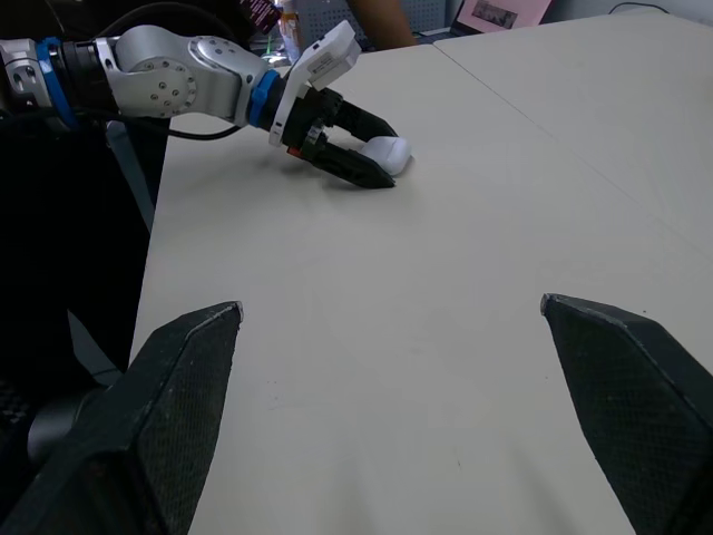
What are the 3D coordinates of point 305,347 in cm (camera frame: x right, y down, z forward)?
(-3.2, 4.7, 26.6)

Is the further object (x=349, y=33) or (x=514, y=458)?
(x=349, y=33)

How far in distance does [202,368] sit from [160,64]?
1.112 feet

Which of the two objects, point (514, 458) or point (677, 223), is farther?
point (677, 223)

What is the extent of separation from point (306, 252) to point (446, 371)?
14.4 cm

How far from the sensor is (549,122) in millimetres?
462

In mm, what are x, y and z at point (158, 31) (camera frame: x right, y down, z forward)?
(-159, -190, 343)

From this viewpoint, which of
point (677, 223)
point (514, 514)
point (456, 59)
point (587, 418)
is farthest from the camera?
point (456, 59)

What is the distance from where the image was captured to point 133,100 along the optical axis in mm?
350

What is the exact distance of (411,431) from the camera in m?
0.222

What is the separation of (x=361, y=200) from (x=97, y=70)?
230 millimetres

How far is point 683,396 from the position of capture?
62 millimetres

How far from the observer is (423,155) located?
0.428 meters

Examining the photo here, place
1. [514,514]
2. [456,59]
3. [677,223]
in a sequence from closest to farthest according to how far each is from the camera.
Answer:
1. [514,514]
2. [677,223]
3. [456,59]

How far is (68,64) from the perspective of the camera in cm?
33.0

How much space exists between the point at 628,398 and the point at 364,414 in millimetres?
174

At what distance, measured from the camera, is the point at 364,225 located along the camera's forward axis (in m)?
0.352

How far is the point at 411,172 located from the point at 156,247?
0.767 feet

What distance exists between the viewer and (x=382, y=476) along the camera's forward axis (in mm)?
208

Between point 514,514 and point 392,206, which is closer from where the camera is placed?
point 514,514

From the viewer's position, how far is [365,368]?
0.252 m

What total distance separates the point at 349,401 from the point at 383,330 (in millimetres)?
52

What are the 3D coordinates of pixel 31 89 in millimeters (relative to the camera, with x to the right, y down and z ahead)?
(-245, -135, 322)
